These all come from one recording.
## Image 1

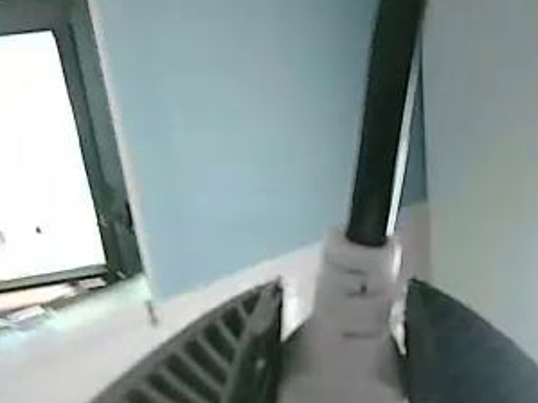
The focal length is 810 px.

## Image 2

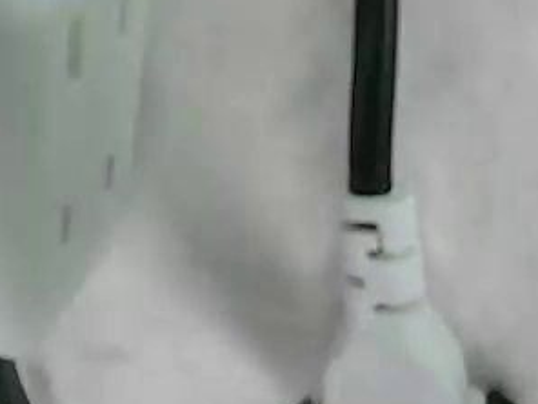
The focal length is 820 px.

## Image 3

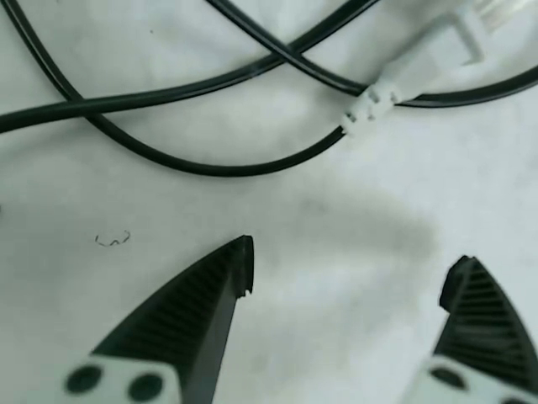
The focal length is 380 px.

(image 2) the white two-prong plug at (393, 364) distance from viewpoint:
108 millimetres
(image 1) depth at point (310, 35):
1428 millimetres
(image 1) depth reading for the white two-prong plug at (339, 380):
124 millimetres
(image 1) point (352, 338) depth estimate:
125 millimetres
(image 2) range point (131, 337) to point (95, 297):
9 millimetres
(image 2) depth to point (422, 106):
97 millimetres
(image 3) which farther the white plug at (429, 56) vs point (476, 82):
Point (476, 82)
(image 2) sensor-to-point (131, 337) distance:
134 millimetres
